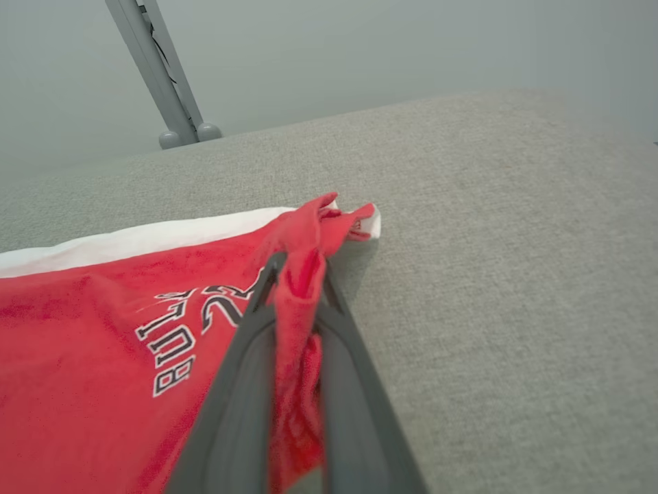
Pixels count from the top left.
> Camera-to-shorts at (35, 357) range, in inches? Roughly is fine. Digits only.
5
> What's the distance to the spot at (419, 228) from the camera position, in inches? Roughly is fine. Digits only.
7
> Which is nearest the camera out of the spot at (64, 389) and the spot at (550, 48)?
spot at (64, 389)
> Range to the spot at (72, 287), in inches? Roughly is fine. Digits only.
6
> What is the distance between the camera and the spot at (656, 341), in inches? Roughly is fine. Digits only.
5
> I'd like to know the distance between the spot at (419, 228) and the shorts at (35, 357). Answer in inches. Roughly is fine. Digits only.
8
